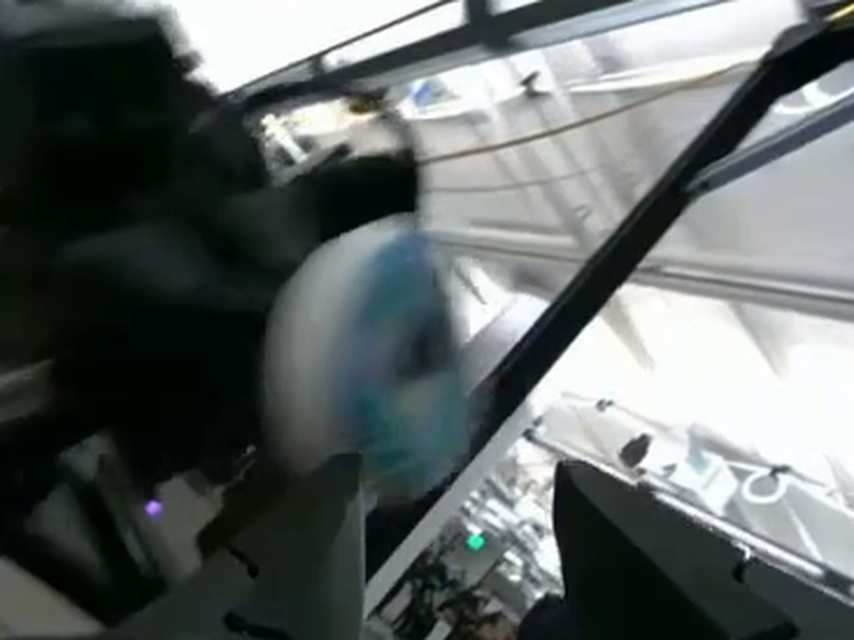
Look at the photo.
- How far are the pincers' tips from the blurred donut near (366, 364) in centimeters? Round it.
- 3 centimetres
